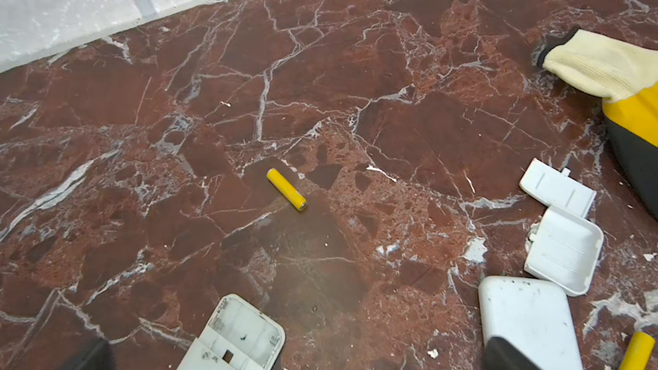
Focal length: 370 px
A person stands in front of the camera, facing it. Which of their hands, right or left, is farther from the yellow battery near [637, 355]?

Right

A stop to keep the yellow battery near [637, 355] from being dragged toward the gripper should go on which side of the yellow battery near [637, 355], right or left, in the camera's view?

Left

